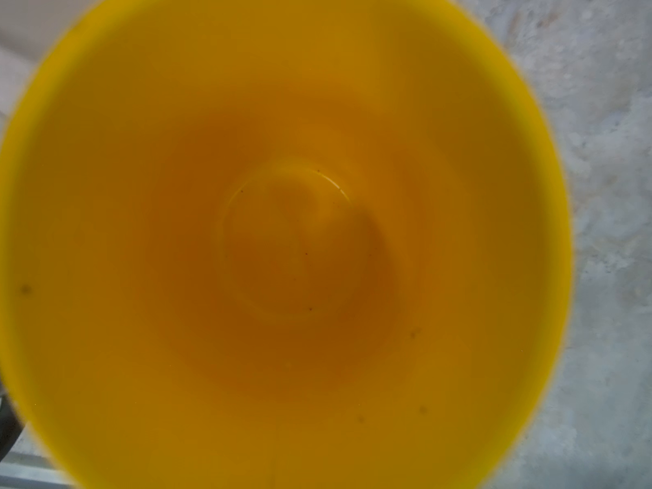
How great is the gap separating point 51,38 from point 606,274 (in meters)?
0.352

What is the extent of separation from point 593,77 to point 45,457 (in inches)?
16.02

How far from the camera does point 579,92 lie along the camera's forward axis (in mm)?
178

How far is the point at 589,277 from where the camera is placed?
0.629ft

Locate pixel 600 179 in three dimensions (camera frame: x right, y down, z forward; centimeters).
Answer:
(16.2, -3.6, 18.5)

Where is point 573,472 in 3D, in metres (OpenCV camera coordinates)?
(0.165, 0.144, 0.207)

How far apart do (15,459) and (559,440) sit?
14.36 inches

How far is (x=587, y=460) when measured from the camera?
0.678 ft

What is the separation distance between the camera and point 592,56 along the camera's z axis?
0.578ft

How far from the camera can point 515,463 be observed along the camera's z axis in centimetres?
20.1

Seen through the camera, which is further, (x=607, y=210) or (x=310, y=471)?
(x=607, y=210)

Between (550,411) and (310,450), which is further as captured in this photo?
(550,411)

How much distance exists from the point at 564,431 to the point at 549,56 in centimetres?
22.1

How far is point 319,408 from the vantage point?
77 mm

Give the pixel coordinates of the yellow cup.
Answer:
[305,254]

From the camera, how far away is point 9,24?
130mm

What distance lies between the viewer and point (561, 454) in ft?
0.670
